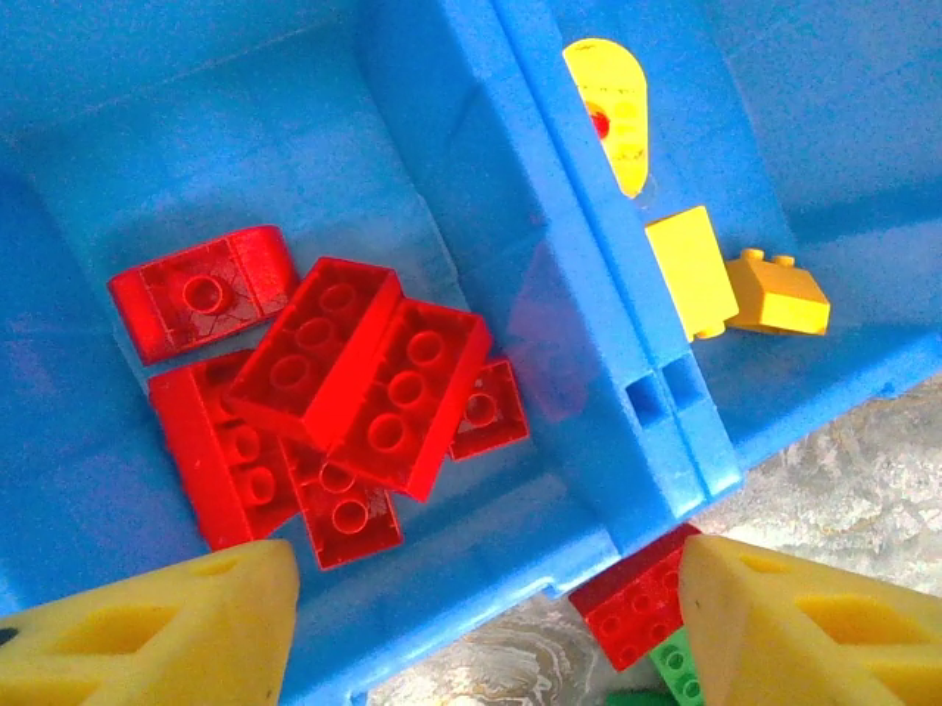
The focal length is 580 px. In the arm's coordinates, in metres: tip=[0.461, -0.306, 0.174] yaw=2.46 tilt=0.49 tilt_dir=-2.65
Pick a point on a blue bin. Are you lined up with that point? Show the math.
Blue bin: pixel (414, 136)
Spot straight below the gripper: (428, 465)
Offset right in the image ≈ -0.003 m
Offset up in the image ≈ 0.111 m
Image right, in the arm's axes = (cos(yaw), sin(yaw)) = (cos(2.46), sin(2.46)) = (-0.777, 0.630)
Image up, in the arm's axes = (-sin(yaw), cos(yaw)) = (-0.630, -0.777)
Move = offset right · image right + offset up · image up = -0.003 · (-0.777, 0.630) + 0.111 · (-0.630, -0.777) = (-0.068, -0.088) m
New position = tip + move = (0.461, -0.306) + (-0.068, -0.088) = (0.393, -0.394) m
Length of the move = √((-0.068)² + (-0.088)²) = 0.111 m
Lined up (within 0.02 m)? 0.111 ≥ 0.02, so no
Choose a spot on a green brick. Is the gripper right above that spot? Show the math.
Green brick: pixel (671, 655)
Spot straight below the gripper: (428, 465)
Offset right in the image ≈ 0.110 m
Offset up in the image ≈ -0.095 m
Image right, in the arm's axes = (cos(yaw), sin(yaw)) = (cos(2.46), sin(2.46)) = (-0.777, 0.630)
Image up, in the arm's axes = (-sin(yaw), cos(yaw)) = (-0.630, -0.777)
Move = offset right · image right + offset up · image up = 0.110 · (-0.777, 0.630) + (-0.095) · (-0.630, -0.777) = (-0.026, 0.143) m
New position = tip + move = (0.461, -0.306) + (-0.026, 0.143) = (0.435, -0.163) m
Length of the move = √((-0.026)² + 0.143²) = 0.145 m
Lined up (within 0.02 m)? 0.145 ≥ 0.02, so no
